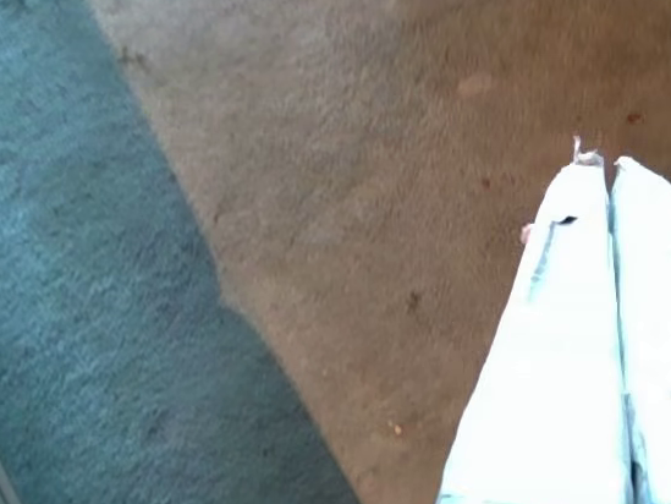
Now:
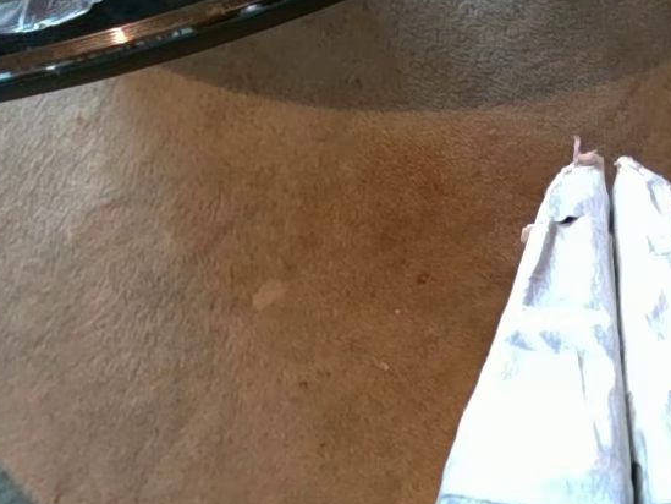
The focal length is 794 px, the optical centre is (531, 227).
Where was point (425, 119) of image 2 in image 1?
out of view
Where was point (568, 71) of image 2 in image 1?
out of view
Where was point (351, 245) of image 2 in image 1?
[571, 63]
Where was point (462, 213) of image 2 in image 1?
out of view
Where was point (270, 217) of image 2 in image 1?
[500, 11]
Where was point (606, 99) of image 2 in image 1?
out of view
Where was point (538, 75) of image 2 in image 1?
out of view
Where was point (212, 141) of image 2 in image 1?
out of view
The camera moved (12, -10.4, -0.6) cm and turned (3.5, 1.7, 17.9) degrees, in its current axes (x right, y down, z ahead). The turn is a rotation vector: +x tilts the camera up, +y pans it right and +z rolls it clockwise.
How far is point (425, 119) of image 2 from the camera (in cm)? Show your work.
Match in image 1: out of view, so can't triangulate
Depth by eye ≈ 63.8 cm
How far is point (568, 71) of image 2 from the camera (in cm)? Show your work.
Match in image 1: out of view, so can't triangulate
Depth by eye ≈ 64.0 cm
